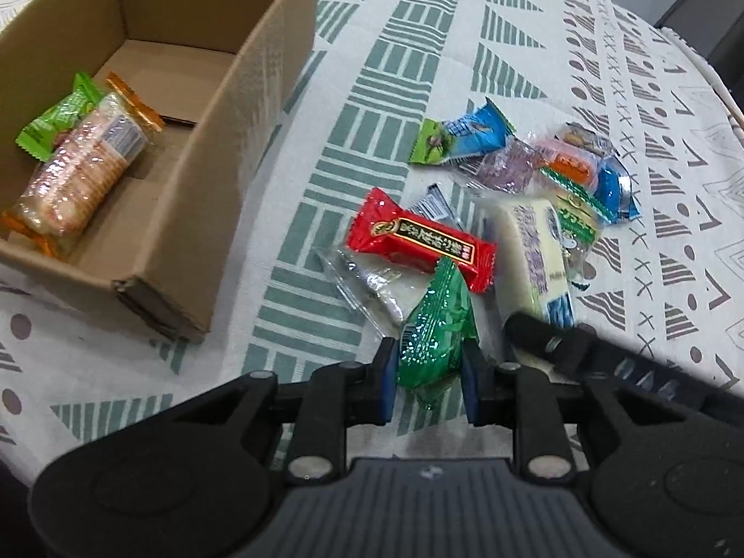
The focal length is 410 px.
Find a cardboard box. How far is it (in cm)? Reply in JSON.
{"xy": [204, 20], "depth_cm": 20.3}
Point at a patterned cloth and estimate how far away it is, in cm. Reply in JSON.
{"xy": [435, 20], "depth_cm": 32.9}
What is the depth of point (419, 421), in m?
0.190
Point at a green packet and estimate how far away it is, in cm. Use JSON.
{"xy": [441, 321], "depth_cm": 14.2}
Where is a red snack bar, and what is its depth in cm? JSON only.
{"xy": [386, 229], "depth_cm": 17.7}
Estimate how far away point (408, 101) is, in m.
0.273
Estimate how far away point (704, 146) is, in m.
0.396
